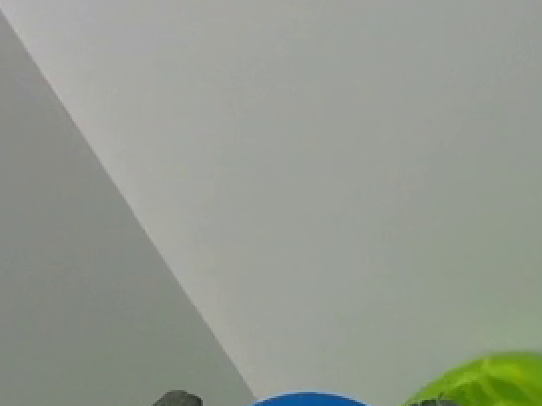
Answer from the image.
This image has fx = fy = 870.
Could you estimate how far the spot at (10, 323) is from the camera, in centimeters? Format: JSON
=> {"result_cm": 52.9}
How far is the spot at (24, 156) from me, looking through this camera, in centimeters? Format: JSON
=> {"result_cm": 55.2}
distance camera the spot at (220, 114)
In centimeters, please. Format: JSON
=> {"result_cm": 48.1}
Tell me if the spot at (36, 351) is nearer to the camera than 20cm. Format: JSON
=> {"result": false}
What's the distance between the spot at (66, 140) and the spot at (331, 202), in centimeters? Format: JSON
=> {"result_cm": 20.0}
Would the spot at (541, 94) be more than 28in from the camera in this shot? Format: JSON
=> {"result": false}
